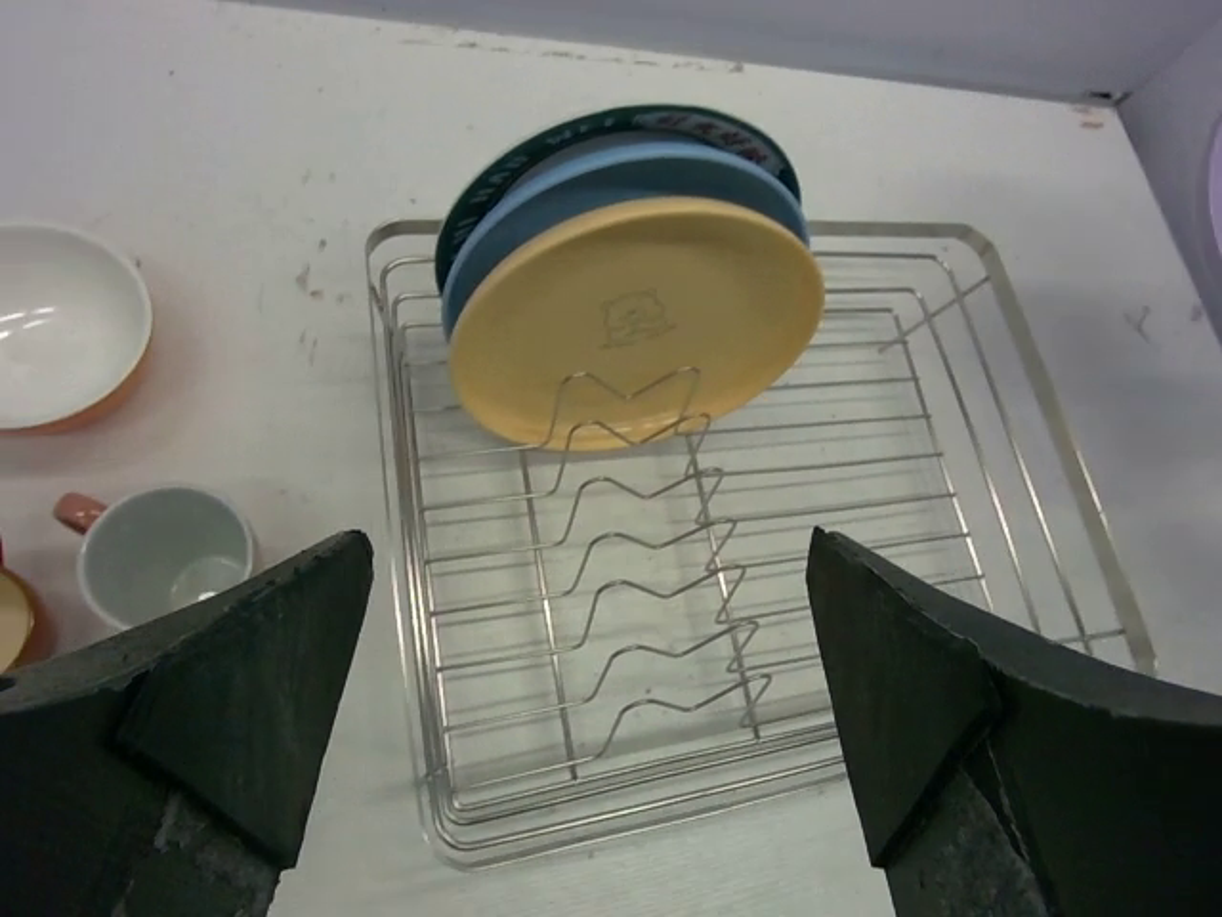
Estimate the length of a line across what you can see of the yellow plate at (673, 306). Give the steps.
Actual size ~ 19.0 cm
Opposite edges: (452, 367), (820, 275)
Size in the image = sqrt((820 - 452)**2 + (367 - 275)**2) = 379 px
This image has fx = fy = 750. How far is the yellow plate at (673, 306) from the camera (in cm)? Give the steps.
Distance from the camera = focal length * actual size / size in the image = 750 * 19.0 / 379 = 37.6 cm
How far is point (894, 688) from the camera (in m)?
0.107
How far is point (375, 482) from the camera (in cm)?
44.1
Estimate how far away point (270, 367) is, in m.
0.448
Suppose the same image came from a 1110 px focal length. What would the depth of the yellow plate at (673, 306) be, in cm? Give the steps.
Distance from the camera = focal length * actual size / size in the image = 1110 * 19.0 / 379 = 55.6 cm
